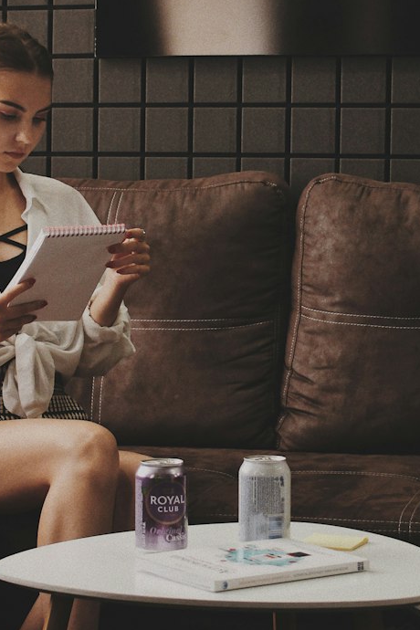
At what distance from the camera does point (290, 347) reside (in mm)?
2837

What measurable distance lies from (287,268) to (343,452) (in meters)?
0.44

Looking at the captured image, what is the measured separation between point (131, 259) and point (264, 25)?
3.27 feet

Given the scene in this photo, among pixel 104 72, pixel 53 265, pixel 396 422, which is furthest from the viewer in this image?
pixel 104 72

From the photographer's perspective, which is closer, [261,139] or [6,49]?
[6,49]

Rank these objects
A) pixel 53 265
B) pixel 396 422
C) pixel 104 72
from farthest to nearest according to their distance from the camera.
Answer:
pixel 104 72, pixel 396 422, pixel 53 265

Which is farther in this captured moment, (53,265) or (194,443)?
(194,443)

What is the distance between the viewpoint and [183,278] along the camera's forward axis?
2.84 metres

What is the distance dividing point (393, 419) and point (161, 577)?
3.79 feet

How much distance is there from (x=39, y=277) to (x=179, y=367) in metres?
0.72

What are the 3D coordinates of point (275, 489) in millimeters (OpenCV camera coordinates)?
(93, 247, 1832)

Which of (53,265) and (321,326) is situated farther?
(321,326)

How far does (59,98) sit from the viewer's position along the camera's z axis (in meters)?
3.29

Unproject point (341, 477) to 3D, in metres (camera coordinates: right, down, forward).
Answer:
(0.25, 0.31, 2.44)

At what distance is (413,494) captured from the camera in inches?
90.2

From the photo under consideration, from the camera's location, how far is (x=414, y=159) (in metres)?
3.11

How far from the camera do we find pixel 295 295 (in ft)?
9.39

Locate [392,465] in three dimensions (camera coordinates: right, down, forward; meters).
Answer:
(0.36, 0.30, 2.56)

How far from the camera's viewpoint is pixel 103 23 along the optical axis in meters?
3.22

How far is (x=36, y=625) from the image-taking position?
6.79 feet

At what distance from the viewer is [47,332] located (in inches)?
95.3

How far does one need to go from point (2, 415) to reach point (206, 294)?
65cm

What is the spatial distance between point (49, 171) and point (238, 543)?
5.58 feet
